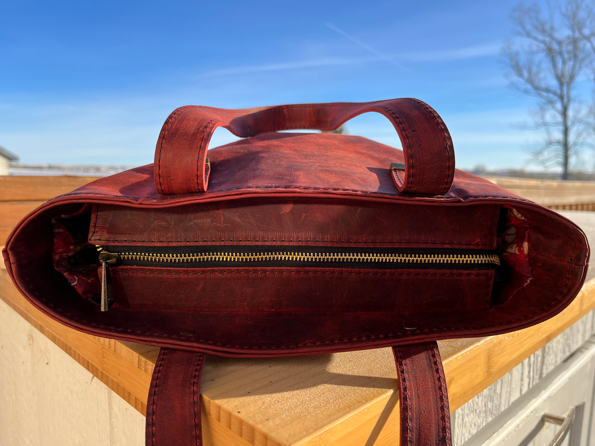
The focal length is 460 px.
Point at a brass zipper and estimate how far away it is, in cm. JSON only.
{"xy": [285, 255], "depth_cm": 32.2}
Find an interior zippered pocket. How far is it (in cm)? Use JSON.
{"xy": [303, 263], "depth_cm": 32.6}
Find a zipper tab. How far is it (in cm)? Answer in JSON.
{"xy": [106, 277], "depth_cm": 32.0}
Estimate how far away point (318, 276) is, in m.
0.327
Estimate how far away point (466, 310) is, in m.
0.344
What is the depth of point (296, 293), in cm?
32.9
